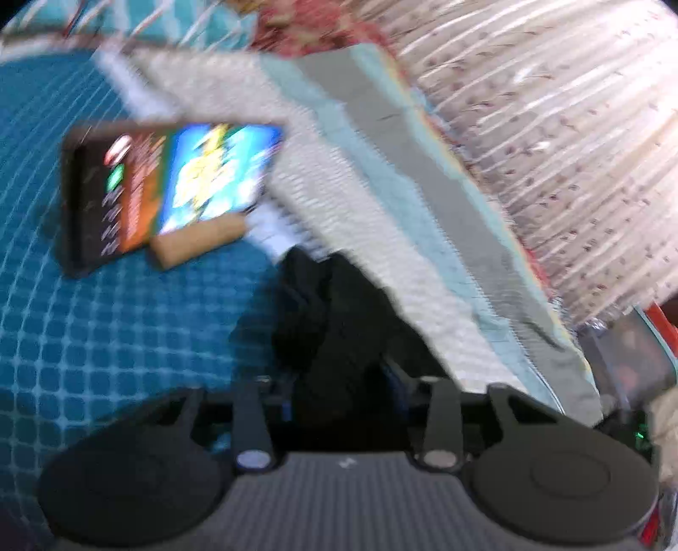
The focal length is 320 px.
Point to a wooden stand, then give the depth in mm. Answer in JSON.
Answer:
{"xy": [199, 244], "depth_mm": 171}

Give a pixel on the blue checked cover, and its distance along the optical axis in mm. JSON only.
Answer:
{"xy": [106, 339], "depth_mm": 108}

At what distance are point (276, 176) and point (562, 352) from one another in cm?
81.2

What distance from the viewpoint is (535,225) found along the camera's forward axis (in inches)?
47.79

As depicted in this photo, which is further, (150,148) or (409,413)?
(150,148)

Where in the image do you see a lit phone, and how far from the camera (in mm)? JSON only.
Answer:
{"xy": [170, 187], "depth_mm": 142}

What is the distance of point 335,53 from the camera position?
57.8 cm

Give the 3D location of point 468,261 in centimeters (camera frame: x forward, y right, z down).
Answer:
(59.1, 23.9, -5.7)

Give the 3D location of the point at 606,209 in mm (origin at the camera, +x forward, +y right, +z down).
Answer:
(1028, 1165, -367)

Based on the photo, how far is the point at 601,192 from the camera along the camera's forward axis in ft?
3.298

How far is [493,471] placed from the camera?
0.172 feet

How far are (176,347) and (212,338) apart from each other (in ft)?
0.071

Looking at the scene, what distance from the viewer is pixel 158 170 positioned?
12.8 cm

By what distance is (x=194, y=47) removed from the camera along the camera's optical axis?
32.8cm

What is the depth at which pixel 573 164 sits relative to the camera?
101.4cm

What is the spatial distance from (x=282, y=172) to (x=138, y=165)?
0.195 meters

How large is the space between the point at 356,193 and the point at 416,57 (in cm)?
106.0

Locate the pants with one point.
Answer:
[334,322]

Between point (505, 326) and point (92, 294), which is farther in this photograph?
point (505, 326)

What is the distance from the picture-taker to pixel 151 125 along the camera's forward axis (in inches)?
4.28

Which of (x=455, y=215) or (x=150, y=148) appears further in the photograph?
(x=455, y=215)
